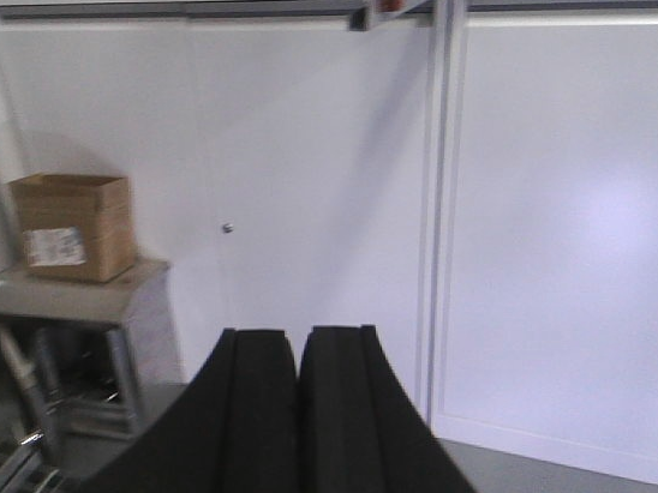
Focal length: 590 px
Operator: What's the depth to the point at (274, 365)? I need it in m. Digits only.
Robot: 0.10
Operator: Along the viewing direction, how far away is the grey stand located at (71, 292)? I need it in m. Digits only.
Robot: 1.30
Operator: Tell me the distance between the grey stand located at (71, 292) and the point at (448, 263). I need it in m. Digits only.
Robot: 0.82
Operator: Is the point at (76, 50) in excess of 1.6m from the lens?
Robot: No
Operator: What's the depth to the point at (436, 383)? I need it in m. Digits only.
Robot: 1.31
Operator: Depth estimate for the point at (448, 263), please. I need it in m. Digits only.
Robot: 1.15
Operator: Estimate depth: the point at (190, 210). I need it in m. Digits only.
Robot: 1.31
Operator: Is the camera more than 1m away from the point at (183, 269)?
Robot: Yes
